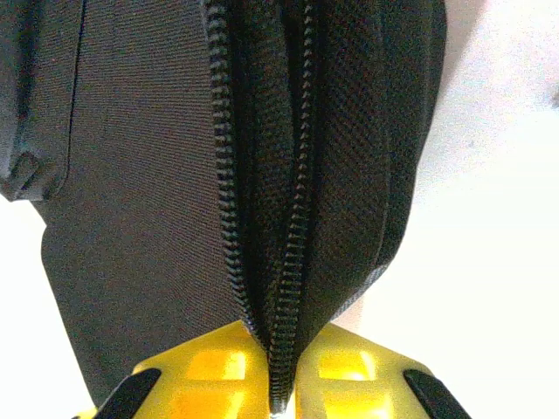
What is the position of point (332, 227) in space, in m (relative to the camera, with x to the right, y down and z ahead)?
(0.012, 0.004, 0.072)

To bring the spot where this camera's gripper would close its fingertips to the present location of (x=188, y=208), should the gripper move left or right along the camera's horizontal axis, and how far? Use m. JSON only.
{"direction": "left", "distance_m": 0.041}

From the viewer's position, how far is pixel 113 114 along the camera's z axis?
0.171 m

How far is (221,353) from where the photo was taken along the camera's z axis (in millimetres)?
71

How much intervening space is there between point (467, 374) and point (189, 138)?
0.145 metres

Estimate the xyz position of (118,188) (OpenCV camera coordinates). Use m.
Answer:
(-0.084, -0.010, 0.181)

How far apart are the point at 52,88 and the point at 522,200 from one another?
23.4 cm

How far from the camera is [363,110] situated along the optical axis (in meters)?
0.069

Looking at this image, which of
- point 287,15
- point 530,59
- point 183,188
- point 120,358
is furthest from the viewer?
point 120,358

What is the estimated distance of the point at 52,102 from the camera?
0.200m

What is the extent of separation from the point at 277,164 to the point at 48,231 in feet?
0.747

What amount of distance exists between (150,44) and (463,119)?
12.7 cm

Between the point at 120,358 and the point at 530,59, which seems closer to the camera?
the point at 530,59

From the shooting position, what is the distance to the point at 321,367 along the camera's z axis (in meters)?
0.069

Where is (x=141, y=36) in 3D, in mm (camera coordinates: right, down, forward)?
(-58, -75, 147)

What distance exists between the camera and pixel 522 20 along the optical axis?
8.7 centimetres

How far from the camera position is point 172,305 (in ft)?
0.548

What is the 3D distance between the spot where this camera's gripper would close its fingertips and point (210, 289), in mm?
63

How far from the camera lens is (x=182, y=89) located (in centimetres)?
14.3

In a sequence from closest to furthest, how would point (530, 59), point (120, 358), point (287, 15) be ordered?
point (287, 15), point (530, 59), point (120, 358)

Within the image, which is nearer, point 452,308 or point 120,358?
point 452,308

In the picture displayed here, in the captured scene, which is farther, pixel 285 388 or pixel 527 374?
pixel 527 374

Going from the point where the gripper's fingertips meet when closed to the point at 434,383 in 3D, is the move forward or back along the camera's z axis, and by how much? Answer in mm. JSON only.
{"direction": "back", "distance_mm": 34}

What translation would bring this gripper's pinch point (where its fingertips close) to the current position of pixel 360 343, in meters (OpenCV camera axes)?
(0.016, -0.005, -0.020)

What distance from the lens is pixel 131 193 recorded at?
175 millimetres
